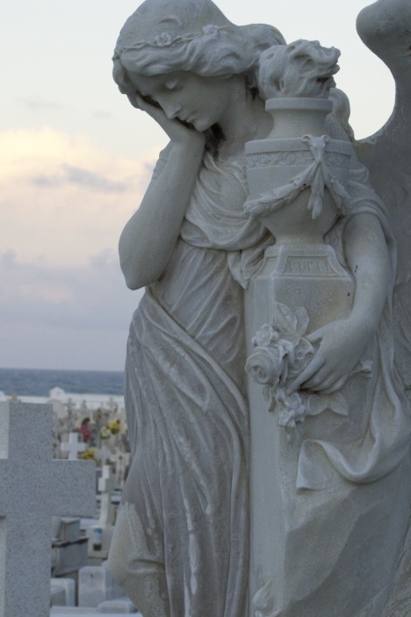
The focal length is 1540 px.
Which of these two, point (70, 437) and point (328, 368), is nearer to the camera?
point (328, 368)

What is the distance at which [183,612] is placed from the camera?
416 centimetres

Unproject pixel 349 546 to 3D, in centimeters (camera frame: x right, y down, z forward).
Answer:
(37, 61, 394)

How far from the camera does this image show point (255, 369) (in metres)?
3.85

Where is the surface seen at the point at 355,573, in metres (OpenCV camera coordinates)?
(0.39, 0.69, 3.98)

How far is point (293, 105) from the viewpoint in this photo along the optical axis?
13.2 ft

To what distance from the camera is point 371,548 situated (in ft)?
13.1

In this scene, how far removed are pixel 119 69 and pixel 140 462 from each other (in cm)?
107

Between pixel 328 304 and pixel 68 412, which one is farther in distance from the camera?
pixel 68 412

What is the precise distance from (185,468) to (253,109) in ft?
3.30

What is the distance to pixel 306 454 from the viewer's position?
12.9 ft

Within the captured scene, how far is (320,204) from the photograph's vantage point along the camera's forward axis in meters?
3.97

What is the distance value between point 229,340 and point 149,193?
1.50 ft

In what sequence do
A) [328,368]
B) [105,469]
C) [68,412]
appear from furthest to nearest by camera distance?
[68,412] → [105,469] → [328,368]

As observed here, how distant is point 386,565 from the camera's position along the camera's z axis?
4047 mm

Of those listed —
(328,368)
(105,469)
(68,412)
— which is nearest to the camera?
(328,368)

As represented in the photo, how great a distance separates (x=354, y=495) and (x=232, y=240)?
0.75 m

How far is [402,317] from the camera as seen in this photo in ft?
14.5

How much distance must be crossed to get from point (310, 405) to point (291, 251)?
0.41 metres

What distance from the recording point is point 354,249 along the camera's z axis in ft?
13.5

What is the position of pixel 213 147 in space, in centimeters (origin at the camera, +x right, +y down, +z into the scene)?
(2, -45, 429)

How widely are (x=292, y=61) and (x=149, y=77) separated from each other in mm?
396

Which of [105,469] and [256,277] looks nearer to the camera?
[256,277]
